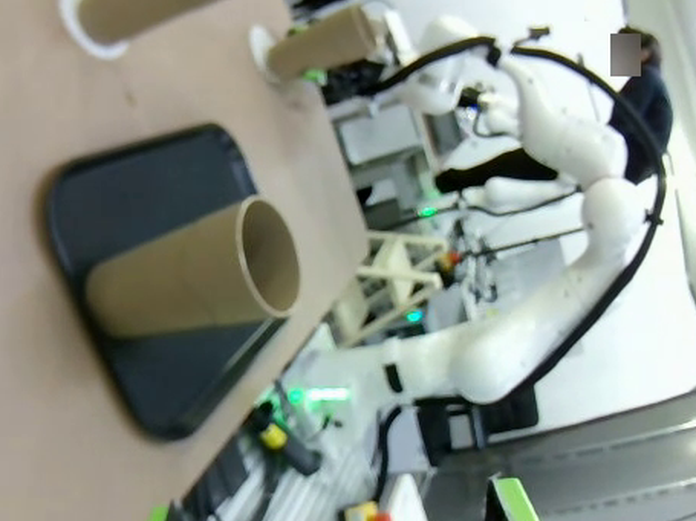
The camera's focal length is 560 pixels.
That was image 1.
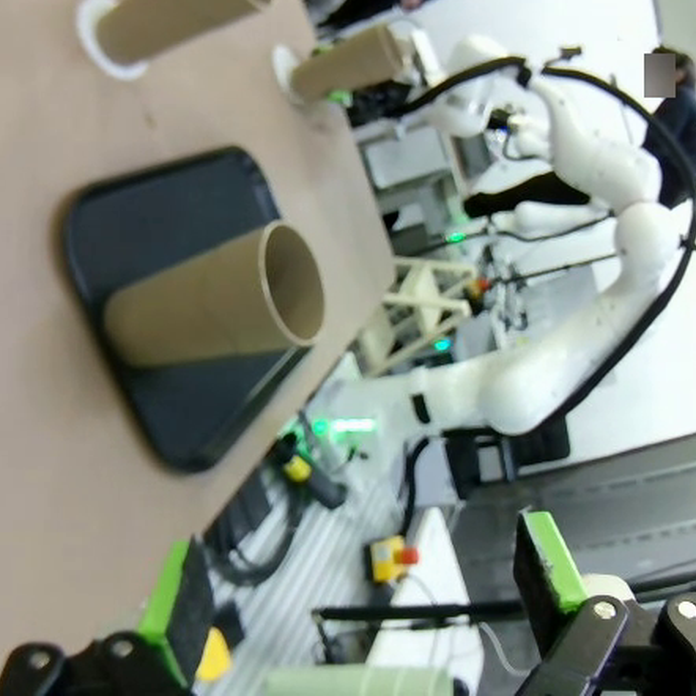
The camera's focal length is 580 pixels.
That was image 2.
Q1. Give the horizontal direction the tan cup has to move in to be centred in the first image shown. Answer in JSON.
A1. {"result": "right"}

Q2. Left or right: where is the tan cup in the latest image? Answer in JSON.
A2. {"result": "left"}

